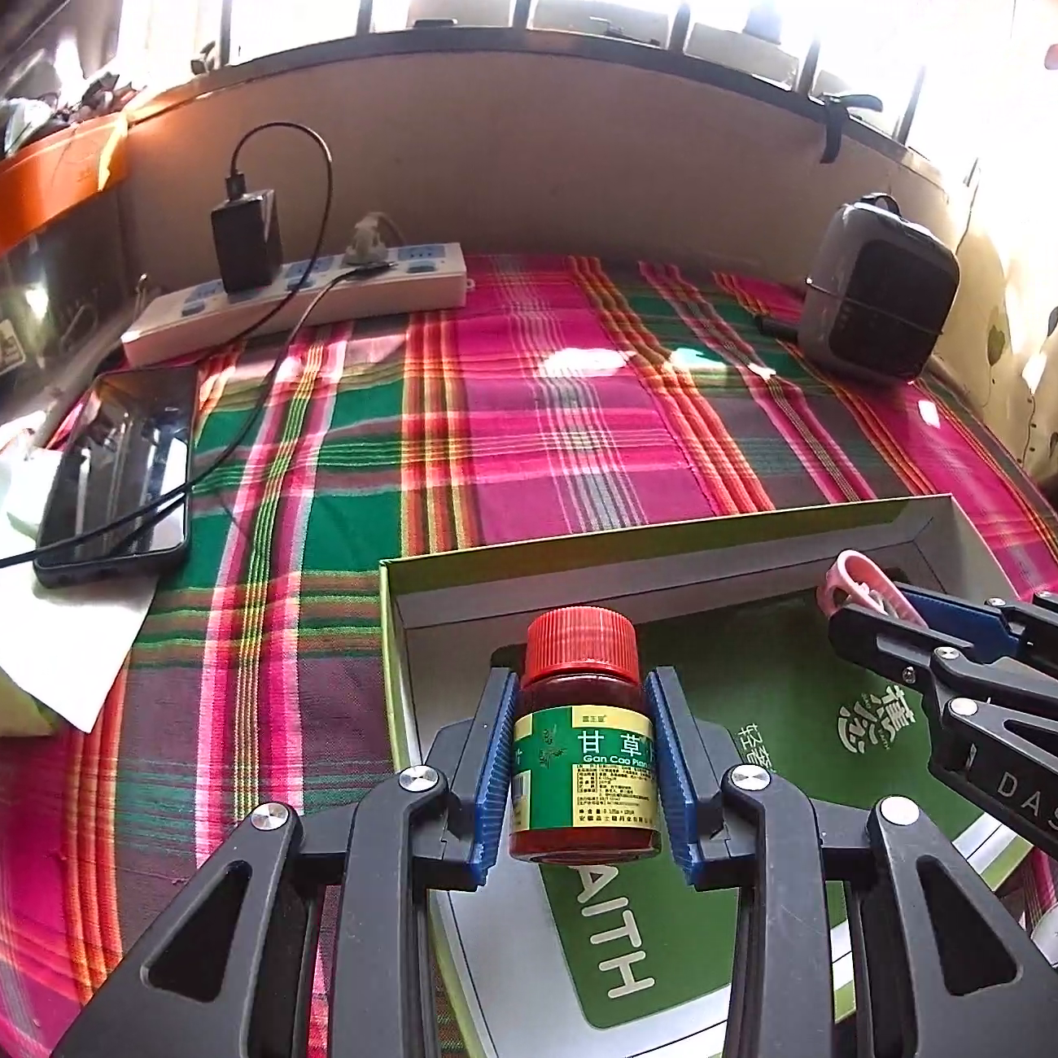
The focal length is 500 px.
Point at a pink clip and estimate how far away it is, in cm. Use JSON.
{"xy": [853, 574], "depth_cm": 15.7}
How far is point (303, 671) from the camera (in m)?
0.14
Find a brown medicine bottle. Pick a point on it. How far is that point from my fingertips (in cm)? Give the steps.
Where the fingertips would meet: pixel (576, 684), depth: about 13.1 cm
Brown medicine bottle: pixel (581, 736), depth: about 8.8 cm
Ahead = object depth - fingertip depth = 8.8 - 13.1 = -4.3 cm
Right of the fingertips: about 0.1 cm
Down from the fingertips: about -0.1 cm
Total distance = sqrt(ahead^2 + right^2 + down^2) = sqrt((-4.3)^2 + 0.1^2 + (-0.1)^2) = 4.3 cm
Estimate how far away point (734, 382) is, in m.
0.28
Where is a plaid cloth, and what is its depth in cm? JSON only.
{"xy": [586, 395], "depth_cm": 24.5}
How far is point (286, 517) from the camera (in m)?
0.17
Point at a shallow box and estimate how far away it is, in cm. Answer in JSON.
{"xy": [717, 596], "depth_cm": 17.2}
